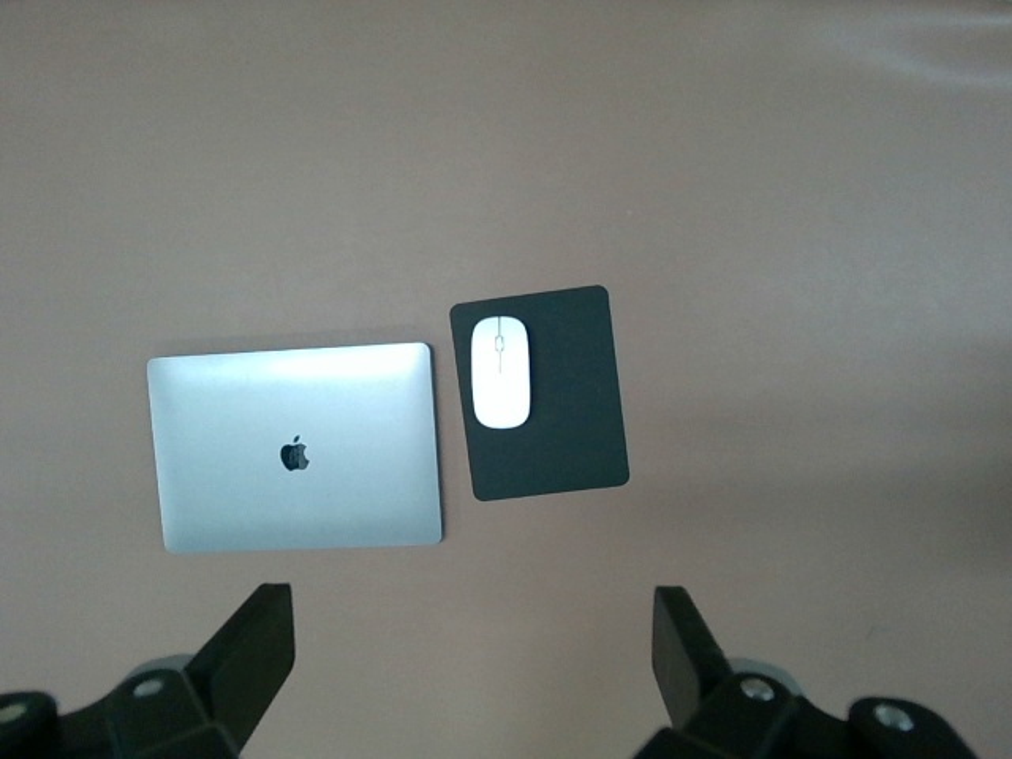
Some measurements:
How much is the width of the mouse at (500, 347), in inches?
2.3 in
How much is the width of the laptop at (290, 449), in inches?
8.2 in
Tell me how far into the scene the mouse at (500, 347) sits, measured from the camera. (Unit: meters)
0.628 m
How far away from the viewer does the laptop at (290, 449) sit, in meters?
0.647 m
